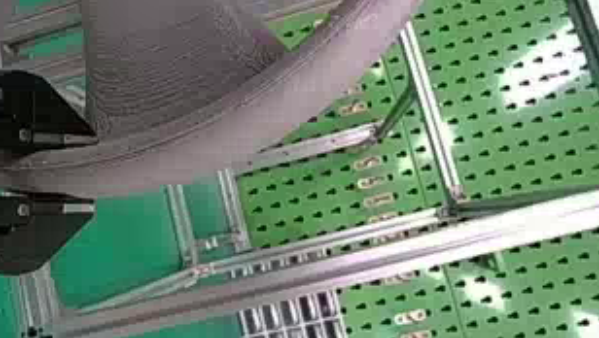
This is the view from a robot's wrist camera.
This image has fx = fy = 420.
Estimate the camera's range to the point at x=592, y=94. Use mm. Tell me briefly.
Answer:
Roughly 1113mm from the viewpoint.
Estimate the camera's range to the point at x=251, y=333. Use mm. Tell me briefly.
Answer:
Roughly 917mm from the viewpoint.
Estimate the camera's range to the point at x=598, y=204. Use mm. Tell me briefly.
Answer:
Roughly 267mm from the viewpoint.
